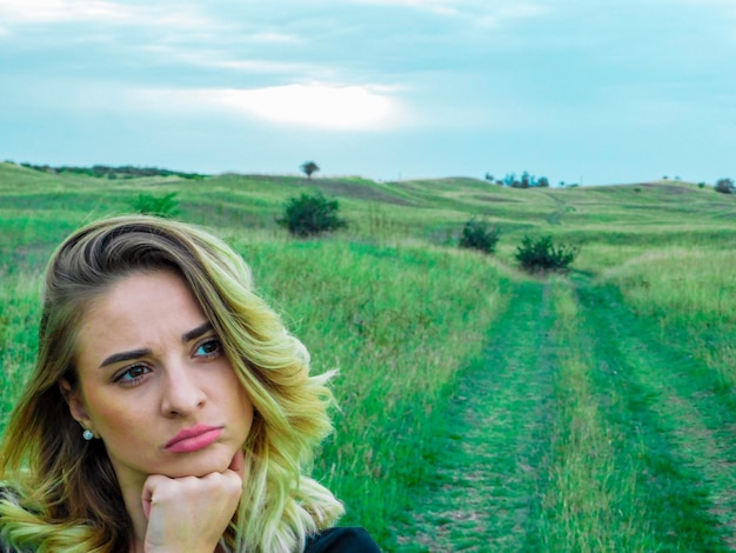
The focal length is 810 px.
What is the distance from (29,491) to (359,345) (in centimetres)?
692

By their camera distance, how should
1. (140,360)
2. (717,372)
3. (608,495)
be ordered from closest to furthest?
(140,360) < (608,495) < (717,372)

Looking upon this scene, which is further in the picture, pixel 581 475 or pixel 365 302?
pixel 365 302

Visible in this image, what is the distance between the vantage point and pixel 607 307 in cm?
1744

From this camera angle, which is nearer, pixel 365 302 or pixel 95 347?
pixel 95 347

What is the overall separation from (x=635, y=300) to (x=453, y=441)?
10.3 meters

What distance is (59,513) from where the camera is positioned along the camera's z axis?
204 cm

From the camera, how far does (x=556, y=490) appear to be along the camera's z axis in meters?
5.69

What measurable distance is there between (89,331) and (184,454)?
34cm

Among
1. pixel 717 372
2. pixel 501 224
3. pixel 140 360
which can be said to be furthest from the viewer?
pixel 501 224

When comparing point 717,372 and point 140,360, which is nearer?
point 140,360

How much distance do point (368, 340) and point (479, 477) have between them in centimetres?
293

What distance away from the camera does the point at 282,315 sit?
9570 mm

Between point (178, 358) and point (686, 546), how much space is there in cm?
441

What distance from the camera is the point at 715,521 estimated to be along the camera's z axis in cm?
555

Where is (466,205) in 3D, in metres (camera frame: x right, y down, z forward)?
(8.51, -6.16, 70.44)

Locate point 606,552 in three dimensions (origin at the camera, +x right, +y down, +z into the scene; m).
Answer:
(1.34, 1.55, 4.58)

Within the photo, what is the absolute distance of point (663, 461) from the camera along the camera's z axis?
6.75m

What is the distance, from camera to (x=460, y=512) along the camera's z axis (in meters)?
5.70

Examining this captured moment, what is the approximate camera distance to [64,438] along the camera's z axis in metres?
2.06

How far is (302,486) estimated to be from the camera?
2.06 m

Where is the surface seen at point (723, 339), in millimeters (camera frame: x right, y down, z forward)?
(4850, 858, 11086)

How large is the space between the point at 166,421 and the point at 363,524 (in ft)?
11.7
